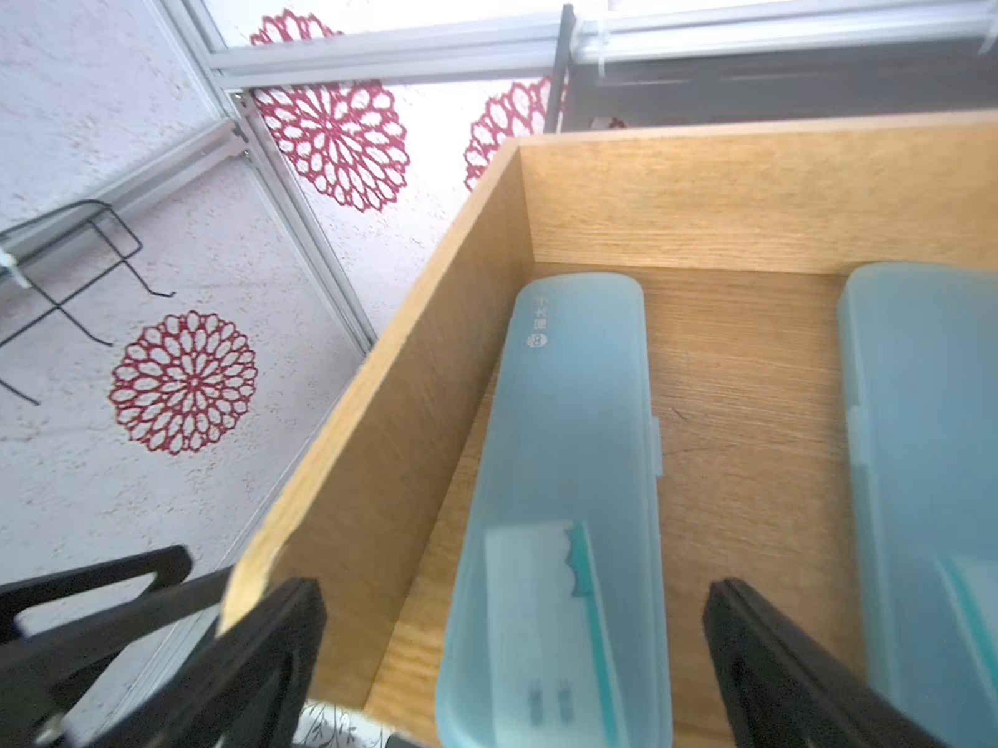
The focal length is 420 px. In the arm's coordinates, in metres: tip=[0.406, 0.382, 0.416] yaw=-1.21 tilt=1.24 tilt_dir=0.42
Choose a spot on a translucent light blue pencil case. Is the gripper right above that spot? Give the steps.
Translucent light blue pencil case: pixel (553, 671)
Spot straight below the gripper: (543, 663)
Error right in the picture: about 0.003 m
Error up in the picture: about -0.002 m
Picture right, in the arm's axes = (cos(yaw), sin(yaw)) = (cos(-1.21), sin(-1.21)) = (0.353, -0.936)
Picture up, in the arm's axes = (-sin(yaw), cos(yaw)) = (0.936, 0.353)
Move = error right * picture right + error up * picture up = 0.003 * (0.353, -0.936) + (-0.002) * (0.936, 0.353) = (-0.001, -0.004) m
Goal = tip + move = (0.406, 0.382) + (-0.001, -0.004) = (0.405, 0.378) m
Distance to move = sqrt((-0.001)^2 + (-0.004)^2) = 0.004 m
Lined up (within 0.02 m)? 0.004 < 0.02, so yes
